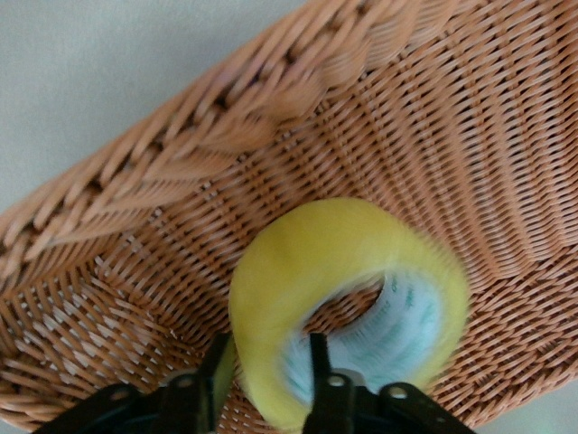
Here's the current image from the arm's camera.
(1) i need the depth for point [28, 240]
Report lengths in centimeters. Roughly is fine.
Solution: 11 centimeters
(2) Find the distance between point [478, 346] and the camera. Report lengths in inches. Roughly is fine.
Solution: 9 inches
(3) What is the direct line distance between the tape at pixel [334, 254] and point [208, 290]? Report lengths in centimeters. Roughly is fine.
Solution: 8 centimeters
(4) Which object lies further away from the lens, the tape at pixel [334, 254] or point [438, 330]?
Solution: point [438, 330]
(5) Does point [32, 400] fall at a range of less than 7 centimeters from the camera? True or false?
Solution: false
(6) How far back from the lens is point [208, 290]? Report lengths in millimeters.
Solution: 194 millimeters
